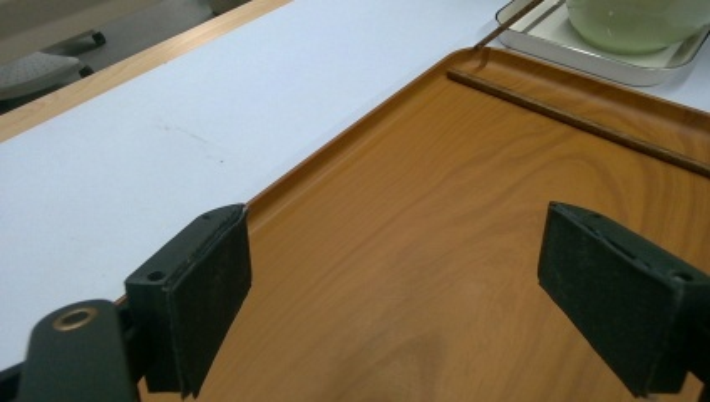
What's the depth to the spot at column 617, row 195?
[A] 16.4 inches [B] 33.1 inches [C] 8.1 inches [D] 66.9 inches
C
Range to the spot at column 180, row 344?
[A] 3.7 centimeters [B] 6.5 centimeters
B
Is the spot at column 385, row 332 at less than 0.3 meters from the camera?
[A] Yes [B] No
A
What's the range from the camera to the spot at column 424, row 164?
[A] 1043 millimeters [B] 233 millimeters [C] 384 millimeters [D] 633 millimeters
B
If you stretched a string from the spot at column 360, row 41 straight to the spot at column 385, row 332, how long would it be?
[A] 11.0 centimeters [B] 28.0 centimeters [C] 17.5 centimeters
B
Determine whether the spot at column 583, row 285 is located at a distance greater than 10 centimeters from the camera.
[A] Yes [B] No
B
